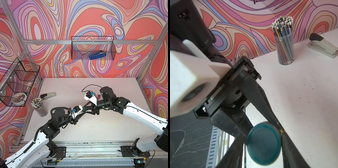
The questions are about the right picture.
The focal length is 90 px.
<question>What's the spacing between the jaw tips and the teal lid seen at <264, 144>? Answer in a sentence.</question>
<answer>It measures 0.7 centimeters.</answer>
